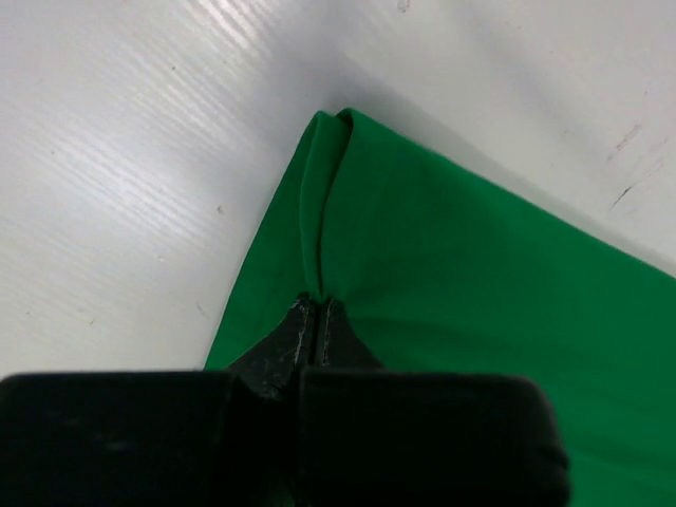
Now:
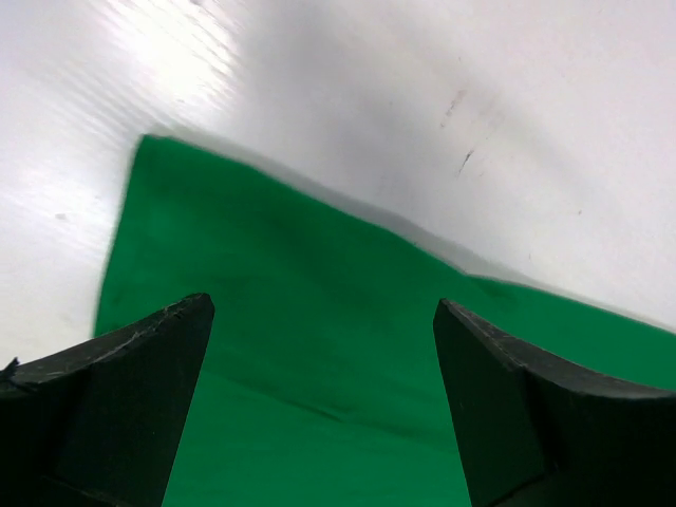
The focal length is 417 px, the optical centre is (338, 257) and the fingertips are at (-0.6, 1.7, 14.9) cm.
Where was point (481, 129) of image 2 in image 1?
[646, 165]
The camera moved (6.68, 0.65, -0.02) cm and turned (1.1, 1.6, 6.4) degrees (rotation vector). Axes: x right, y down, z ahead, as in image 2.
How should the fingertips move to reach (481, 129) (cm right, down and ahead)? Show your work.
Same point in image 1: (646, 165)
Lens distortion: small
Without the rotation = (646, 165) rotated by (-1.1, -1.6, -6.4) degrees = (616, 143)
Shift in x = 616 − 481 = 135 px
Pixels from centre = 616 − 338 = 278 px
Depth = (focal length × move right − pixels from centre × move ahead) ÷ shift = (417 × 6.68 − 278 × (-0.02)) ÷ 135 = (2785.56 − (-5.56)) ÷ 135 = 2791.12 ÷ 135 = 20.7 cm
Right of the camera = (x − centre x) × depth ÷ focal length = (481 − 338) × 20.7 ÷ 417 = 7.1 cm
Down from the camera = (y − centre y) × depth ÷ focal length = (129 − 257) × 20.7 ÷ 417 = -6.4 cm
Offset = (right, down, depth) − fingertips = (7.1, -6.4, 20.7) − (-0.6, 1.7, 14.9) = (7.7, -8.1, 5.8) cm
Between the fingers? no
